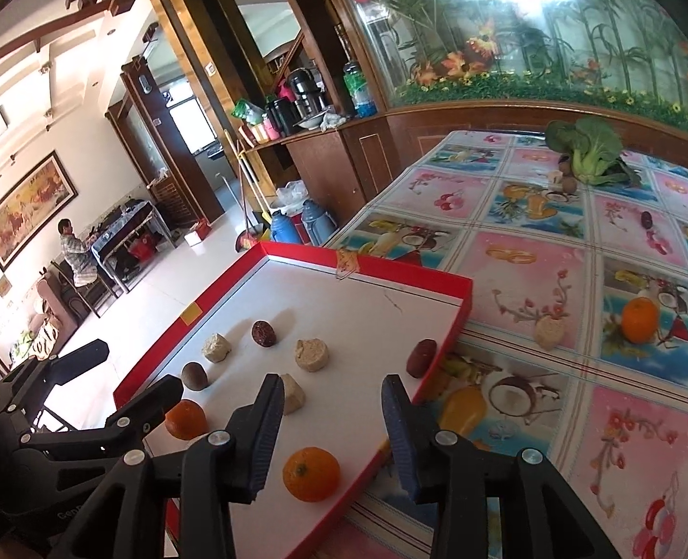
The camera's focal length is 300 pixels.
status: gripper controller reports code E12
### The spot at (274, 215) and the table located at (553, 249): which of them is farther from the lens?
the spot at (274, 215)

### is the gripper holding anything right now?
no, it looks empty

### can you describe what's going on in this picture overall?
a black gripper is over a shallow white box with a red rim, which holds some orange fruits and small brown and pale items. the box sits on a table with a shiny fruit-print cover, where there's also a leafy green vegetable and another orange fruit. behind it is a room with wooden cabinets, and a person sits at another table on the left.

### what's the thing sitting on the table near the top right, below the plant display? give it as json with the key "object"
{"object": "leafy green vegetable"}

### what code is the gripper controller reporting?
the gripper controller is reporting code E12.

